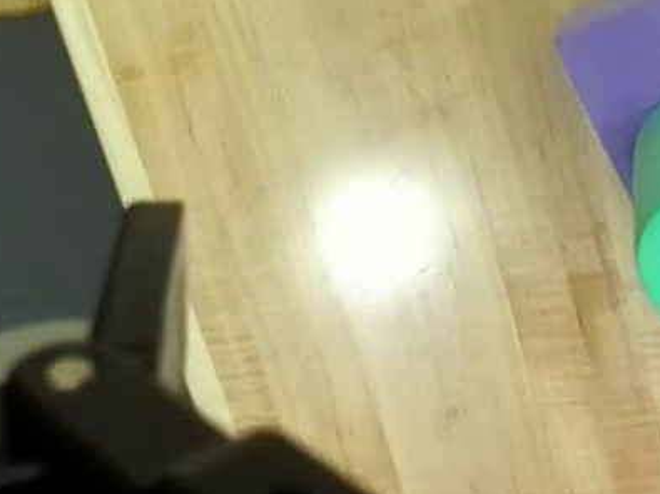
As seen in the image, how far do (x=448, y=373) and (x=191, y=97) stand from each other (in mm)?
183

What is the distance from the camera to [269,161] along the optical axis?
0.589 m

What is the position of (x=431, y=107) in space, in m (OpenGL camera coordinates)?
(0.046, 0.064, -0.554)

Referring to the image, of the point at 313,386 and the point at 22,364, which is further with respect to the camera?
the point at 313,386

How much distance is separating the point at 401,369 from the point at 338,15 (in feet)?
0.590

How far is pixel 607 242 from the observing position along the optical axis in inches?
21.91

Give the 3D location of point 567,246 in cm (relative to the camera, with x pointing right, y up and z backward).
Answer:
(10.7, 0.1, -56.2)

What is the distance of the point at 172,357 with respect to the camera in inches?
5.39

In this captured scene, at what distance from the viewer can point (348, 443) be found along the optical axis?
63.9cm

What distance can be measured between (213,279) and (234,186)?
0.054 m

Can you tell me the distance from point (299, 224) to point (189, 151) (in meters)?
0.065

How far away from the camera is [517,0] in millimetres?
522

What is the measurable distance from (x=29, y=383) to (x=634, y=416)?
0.508 meters

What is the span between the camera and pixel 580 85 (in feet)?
1.101

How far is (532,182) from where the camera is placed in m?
0.555

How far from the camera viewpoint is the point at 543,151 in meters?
0.547

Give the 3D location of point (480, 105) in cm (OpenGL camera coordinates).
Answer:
(6.7, 6.4, -54.7)

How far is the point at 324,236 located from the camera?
23.48 inches

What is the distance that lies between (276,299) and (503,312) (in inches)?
4.47
